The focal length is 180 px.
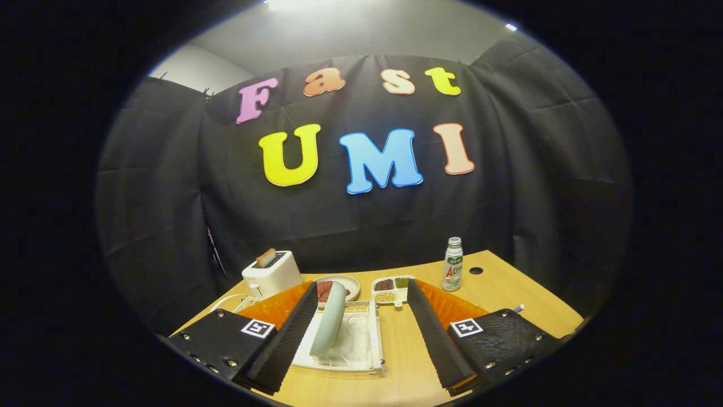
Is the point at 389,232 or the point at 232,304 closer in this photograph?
the point at 232,304

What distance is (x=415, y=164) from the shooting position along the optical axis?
80.4cm

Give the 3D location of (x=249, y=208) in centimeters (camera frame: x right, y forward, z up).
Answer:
(-55.8, 76.6, 1.1)

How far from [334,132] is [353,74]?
44.9 centimetres

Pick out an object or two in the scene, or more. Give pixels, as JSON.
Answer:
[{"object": "white dish rack", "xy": [361, 353]}, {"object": "plate", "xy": [330, 325]}]

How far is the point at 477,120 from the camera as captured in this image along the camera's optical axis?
0.78 m

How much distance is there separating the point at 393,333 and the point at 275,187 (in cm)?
78.4

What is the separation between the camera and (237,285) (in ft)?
1.96

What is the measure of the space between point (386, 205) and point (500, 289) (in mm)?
600

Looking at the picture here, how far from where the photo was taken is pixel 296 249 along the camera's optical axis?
2.596ft

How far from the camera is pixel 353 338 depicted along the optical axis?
339 millimetres

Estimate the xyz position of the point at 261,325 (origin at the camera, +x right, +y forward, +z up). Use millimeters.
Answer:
(-51, 62, -63)

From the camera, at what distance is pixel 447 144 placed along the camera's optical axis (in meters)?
0.80

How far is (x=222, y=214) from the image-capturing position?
2.487 ft

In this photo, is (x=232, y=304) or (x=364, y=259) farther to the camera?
(x=364, y=259)

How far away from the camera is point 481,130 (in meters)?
0.78

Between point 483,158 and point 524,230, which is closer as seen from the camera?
point 524,230

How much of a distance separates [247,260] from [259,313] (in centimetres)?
92.8
